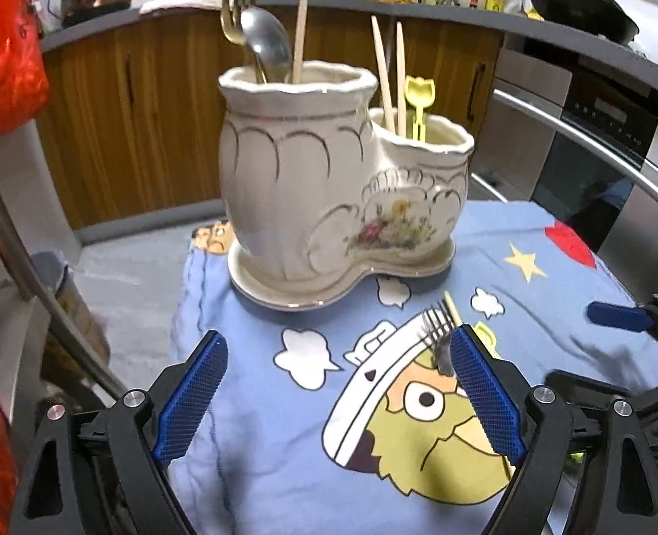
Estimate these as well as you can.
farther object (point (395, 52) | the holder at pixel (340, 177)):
Point (395, 52)
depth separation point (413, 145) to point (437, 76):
54.1 centimetres
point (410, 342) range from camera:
21.1 centimetres
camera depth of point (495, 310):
23.5 centimetres
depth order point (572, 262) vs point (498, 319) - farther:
Point (572, 262)
